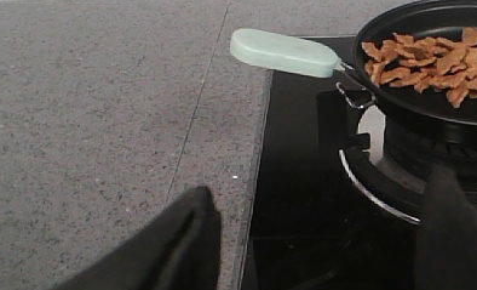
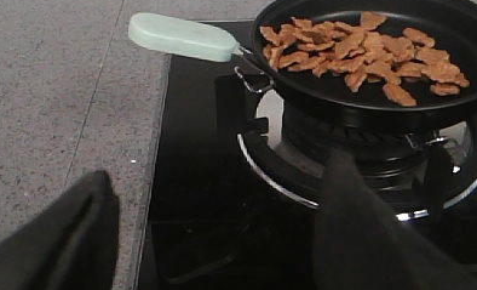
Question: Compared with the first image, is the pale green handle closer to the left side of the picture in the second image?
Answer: Yes

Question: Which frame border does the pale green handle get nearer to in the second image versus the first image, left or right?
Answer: Left

